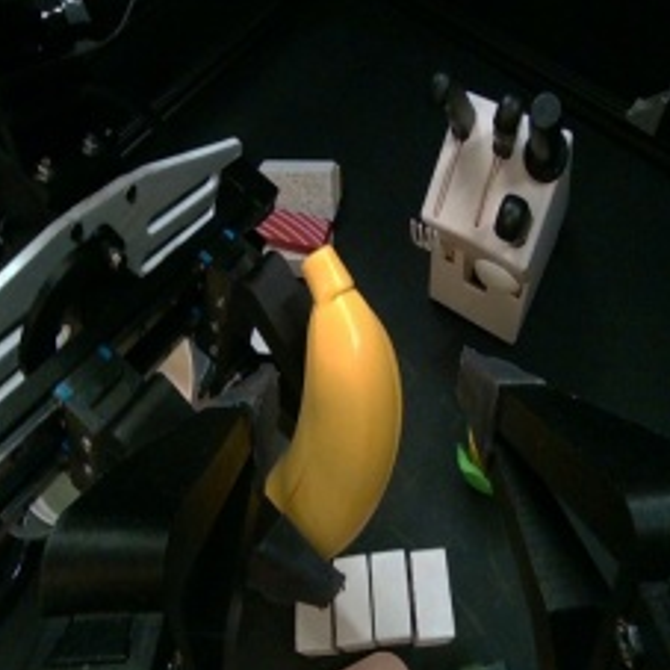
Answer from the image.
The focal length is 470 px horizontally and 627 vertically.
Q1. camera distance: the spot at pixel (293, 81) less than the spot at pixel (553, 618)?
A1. no

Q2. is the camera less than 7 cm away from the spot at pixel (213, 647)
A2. no

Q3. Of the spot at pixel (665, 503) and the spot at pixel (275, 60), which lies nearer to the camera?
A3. the spot at pixel (665, 503)

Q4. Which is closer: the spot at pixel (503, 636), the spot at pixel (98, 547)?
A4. the spot at pixel (98, 547)

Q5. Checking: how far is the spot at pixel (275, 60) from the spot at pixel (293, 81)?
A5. approximately 4.1 cm

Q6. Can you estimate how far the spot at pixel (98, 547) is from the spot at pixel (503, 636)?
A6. approximately 26.7 cm

